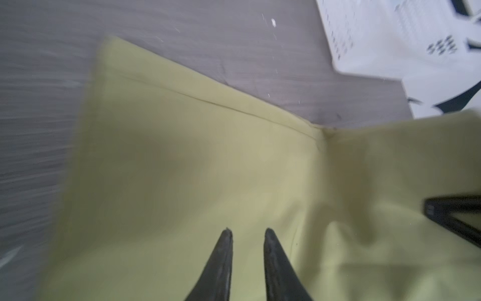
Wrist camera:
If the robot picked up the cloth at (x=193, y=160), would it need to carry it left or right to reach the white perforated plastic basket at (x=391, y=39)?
Right
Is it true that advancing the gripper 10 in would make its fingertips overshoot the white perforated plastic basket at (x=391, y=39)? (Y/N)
Y
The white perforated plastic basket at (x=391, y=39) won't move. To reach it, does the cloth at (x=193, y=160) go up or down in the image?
Up
